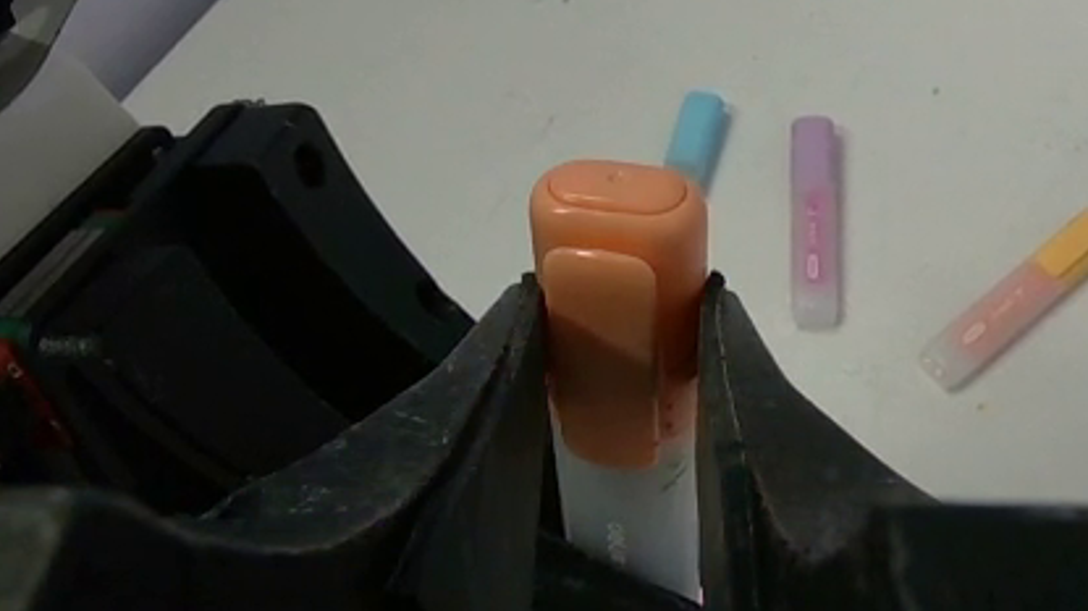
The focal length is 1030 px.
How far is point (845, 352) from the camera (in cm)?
51.4
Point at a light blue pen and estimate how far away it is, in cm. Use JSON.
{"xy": [698, 135], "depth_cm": 57.9}
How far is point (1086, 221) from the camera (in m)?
0.504
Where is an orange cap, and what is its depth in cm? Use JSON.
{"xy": [1076, 253], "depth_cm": 49.6}
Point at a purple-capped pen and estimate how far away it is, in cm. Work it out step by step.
Position in the image: (814, 218)
Endpoints: (816, 116), (816, 329)
Apparent size = 329 - 116 = 213 px
Physical size ~ 11.8 cm
Distance = focal length * physical size / apparent size = 1030 * 11.8 / 213 = 57.1 cm
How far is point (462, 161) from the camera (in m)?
0.626
